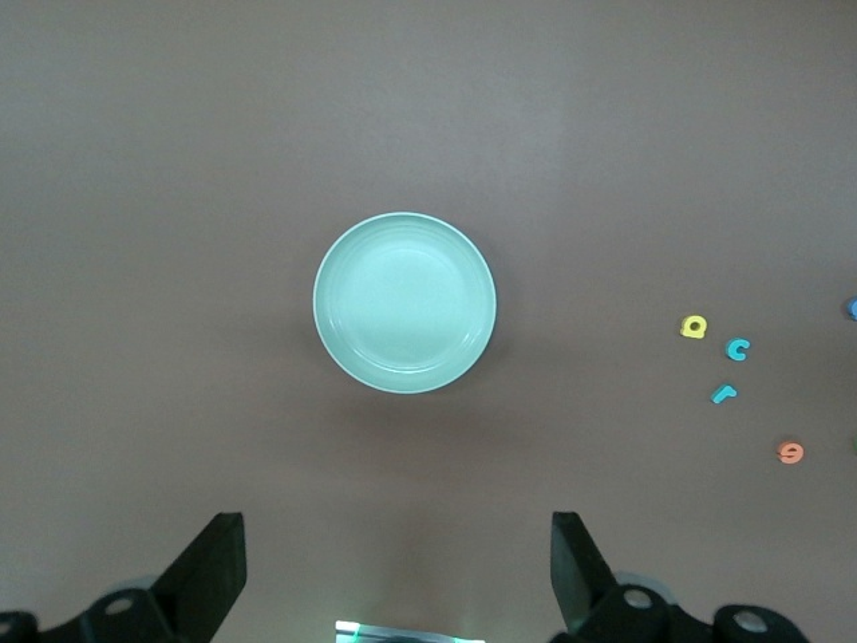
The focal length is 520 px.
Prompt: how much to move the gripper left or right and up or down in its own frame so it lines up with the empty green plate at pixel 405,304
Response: left: 0.021 m, up: 0.050 m

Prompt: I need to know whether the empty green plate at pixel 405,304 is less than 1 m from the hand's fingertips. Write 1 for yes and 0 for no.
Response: 1

